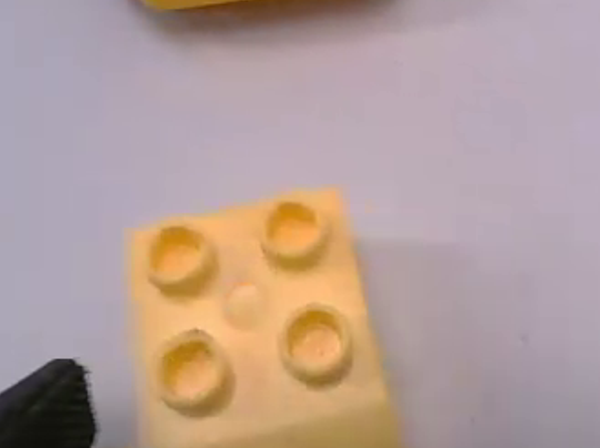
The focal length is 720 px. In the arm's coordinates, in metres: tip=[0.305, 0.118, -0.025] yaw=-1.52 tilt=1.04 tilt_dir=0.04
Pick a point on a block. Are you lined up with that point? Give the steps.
Block: pixel (259, 372)
Where the gripper would land, going straight down: (372, 395)
Error right in the image ≈ -0.015 m
Error up in the image ≈ 0.002 m
Image right, in the arm's axes = (cos(yaw), sin(yaw)) = (cos(-1.52), sin(-1.52)) = (0.051, -0.999)
Image up, in the arm's axes = (-sin(yaw), cos(yaw)) = (0.999, 0.051)
Move = error right * image right + error up * image up = -0.015 * (0.051, -0.999) + 0.002 * (0.999, 0.051) = (0.001, 0.015) m
Target = tip + move = (0.305, 0.118) + (0.001, 0.015) = (0.306, 0.133) m
Distance to move = sqrt(0.001^2 + 0.015^2) = 0.015 m
Lined up (within 0.02 m)? 0.015 < 0.02, so yes
